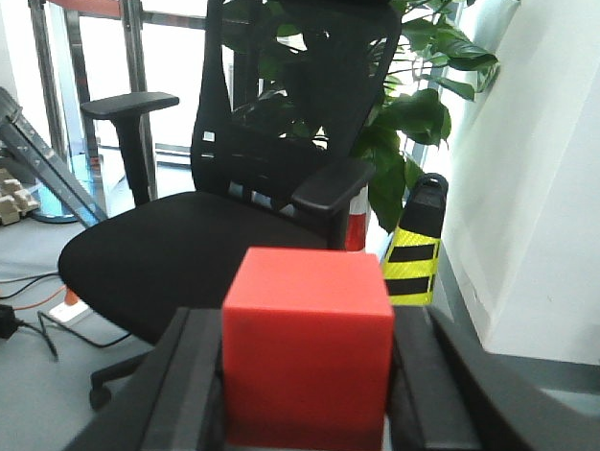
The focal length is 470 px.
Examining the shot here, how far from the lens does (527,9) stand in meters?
1.240

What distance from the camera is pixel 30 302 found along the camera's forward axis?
1.482 metres

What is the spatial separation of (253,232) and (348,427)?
3.319 feet

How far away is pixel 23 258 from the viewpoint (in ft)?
5.497

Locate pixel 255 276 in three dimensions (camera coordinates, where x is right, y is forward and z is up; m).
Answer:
(-0.009, 0.093, -0.010)

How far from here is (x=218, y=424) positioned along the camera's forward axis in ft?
0.275

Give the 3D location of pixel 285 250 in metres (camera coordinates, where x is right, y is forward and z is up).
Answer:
(-0.003, 0.104, -0.006)

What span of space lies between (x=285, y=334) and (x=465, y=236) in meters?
1.543

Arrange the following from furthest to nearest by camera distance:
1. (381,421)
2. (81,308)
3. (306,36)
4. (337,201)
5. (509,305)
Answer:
1. (81,308)
2. (509,305)
3. (306,36)
4. (337,201)
5. (381,421)

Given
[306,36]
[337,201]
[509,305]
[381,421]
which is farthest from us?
[509,305]

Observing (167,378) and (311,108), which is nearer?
(167,378)

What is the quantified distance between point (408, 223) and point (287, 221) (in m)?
0.295

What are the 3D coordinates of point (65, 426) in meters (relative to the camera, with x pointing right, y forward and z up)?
(-0.549, 1.137, -0.471)

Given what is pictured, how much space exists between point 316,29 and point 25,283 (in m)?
1.236

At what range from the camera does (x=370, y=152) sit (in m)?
1.289

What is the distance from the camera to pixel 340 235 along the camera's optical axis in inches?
35.86

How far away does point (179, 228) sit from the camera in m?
1.083

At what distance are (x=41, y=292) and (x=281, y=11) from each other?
1145 millimetres

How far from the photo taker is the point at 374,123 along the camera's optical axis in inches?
51.73

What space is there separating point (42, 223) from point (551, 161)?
177.4 centimetres

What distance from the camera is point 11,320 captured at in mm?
1350

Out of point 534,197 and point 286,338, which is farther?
point 534,197

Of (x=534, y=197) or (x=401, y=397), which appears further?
(x=534, y=197)
